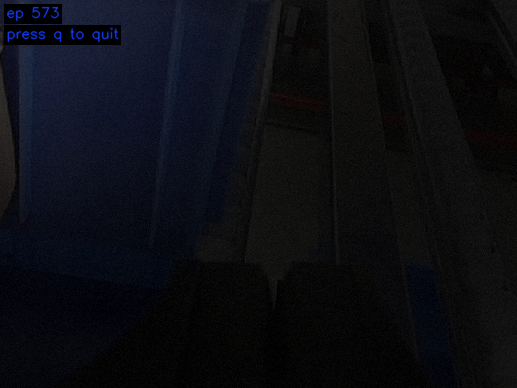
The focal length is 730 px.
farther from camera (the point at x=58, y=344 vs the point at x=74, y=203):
The point at x=58, y=344.
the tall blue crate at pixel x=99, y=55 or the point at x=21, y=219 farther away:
The point at x=21, y=219.
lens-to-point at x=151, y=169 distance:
36.0 cm.
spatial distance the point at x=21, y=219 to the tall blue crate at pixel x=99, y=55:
10.6 cm.
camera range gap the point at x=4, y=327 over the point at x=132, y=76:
58.7 cm.
